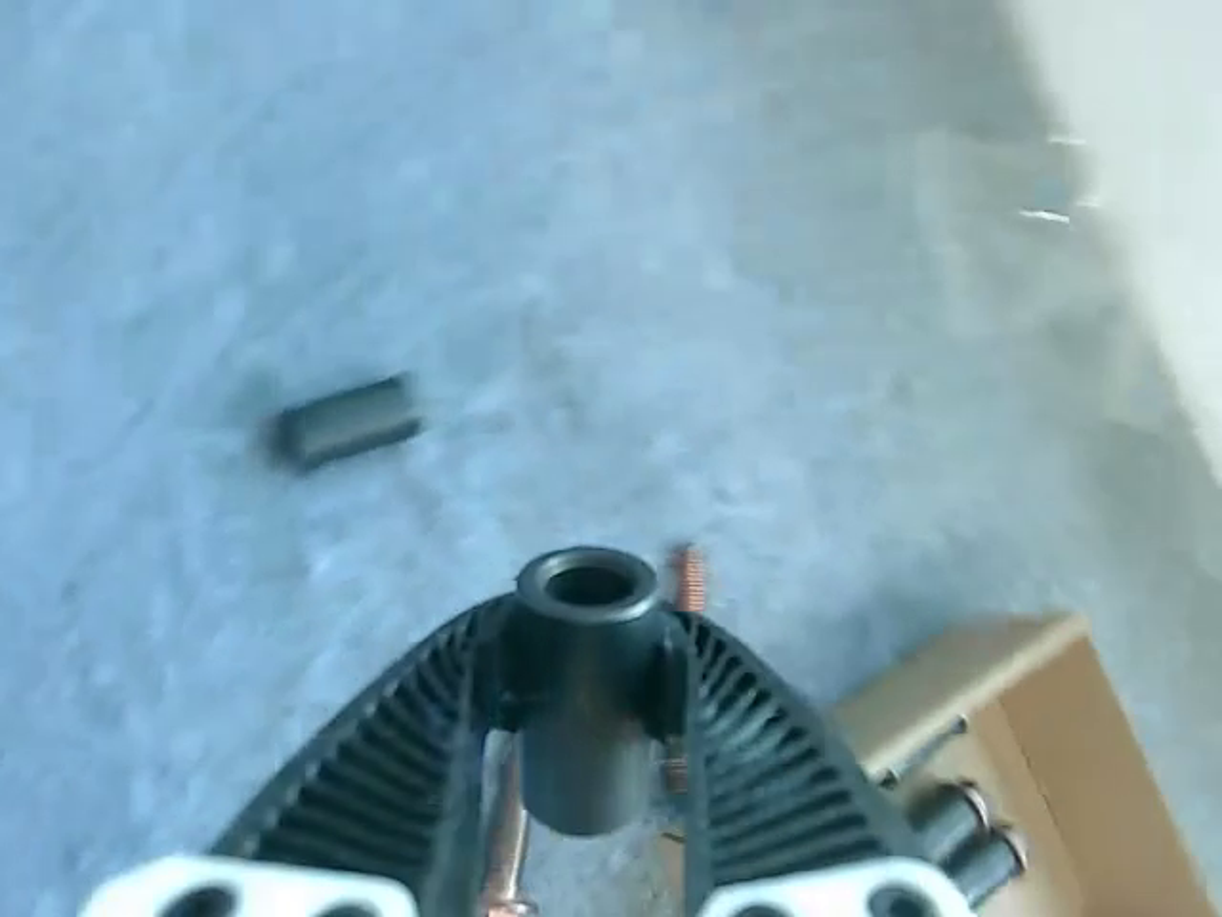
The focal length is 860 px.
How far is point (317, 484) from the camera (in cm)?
23.6
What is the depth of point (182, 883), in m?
0.071
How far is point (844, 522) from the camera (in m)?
0.320
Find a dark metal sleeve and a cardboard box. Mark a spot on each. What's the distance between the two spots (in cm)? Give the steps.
Dark metal sleeve: pixel (354, 421), depth ≈ 23.2 cm
Cardboard box: pixel (1051, 749), depth ≈ 31.1 cm
Difference across the image ≈ 25.3 cm
Depth difference = 31.1 − 23.2 = 7.9 cm
Total distance = √(difference across the image² + depth difference²) = √(25.3² + 7.9²) = 26.5 cm
